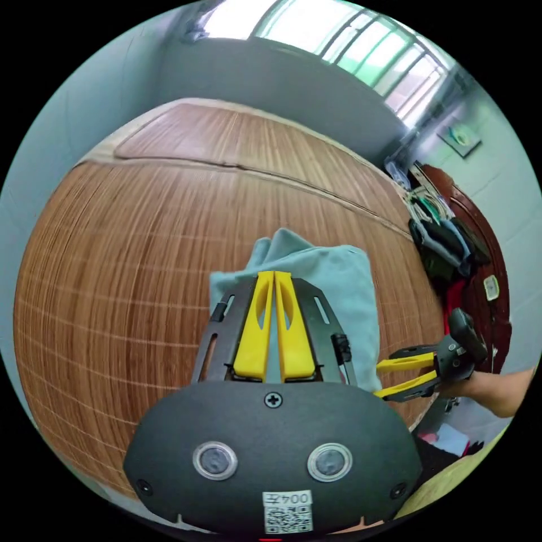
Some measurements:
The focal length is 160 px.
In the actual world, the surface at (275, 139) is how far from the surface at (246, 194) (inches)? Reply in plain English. The actual distance between the surface at (275, 139) and the surface at (246, 194) is close to 16.8in.
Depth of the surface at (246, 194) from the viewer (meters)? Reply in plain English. From where the picture was taken, the surface at (246, 194) is about 0.317m away.
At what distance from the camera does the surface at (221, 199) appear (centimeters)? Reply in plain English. From the viewpoint of this photo, the surface at (221, 199) is 29.0cm away.
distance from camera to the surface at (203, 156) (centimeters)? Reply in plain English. The distance from the camera to the surface at (203, 156) is 32.5cm.
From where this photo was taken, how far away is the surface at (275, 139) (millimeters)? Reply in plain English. The estimated depth of the surface at (275, 139) from the camera is 505mm.
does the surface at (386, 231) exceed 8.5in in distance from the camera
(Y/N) Y
